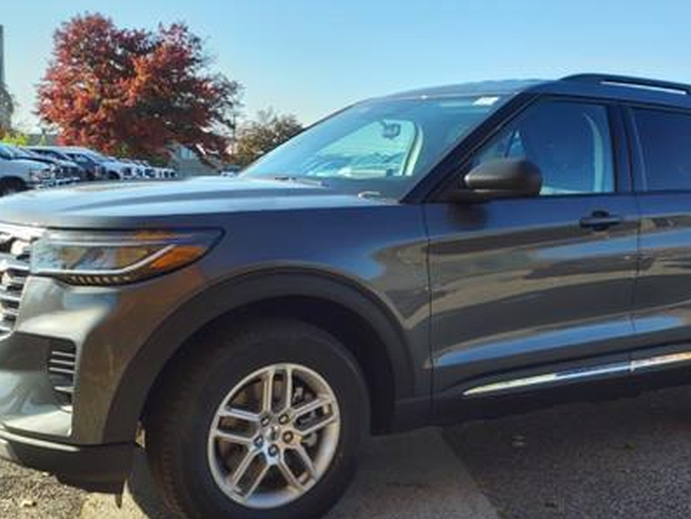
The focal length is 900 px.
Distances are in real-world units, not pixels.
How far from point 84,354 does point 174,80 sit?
3879 cm

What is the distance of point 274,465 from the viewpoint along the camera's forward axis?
3.35 meters

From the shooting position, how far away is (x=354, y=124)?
15.2 feet

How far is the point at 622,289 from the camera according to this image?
4.14 metres

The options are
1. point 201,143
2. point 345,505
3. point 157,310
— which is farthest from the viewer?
point 201,143

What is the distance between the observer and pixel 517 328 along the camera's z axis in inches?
150

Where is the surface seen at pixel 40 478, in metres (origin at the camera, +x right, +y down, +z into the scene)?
(-1.37, 0.99, 4.16)

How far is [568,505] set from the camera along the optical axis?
3848 millimetres

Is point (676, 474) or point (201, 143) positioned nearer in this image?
point (676, 474)

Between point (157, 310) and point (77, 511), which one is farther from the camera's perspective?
point (77, 511)

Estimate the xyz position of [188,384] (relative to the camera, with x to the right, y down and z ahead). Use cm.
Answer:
(-54, 43, 314)

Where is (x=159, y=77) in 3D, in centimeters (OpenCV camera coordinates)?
(-801, -786, 3969)

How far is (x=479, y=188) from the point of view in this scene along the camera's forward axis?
352 centimetres

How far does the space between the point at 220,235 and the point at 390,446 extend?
1961mm

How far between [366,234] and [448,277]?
1.32 feet

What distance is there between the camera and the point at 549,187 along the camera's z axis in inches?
158

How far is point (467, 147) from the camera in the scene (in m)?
3.79

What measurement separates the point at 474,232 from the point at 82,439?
1.69 m

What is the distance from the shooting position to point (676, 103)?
469 centimetres

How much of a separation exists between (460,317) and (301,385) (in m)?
0.71

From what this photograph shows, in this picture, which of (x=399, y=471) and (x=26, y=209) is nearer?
(x=26, y=209)

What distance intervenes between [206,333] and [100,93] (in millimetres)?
39296

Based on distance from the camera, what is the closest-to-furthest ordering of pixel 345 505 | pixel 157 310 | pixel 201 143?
pixel 157 310, pixel 345 505, pixel 201 143
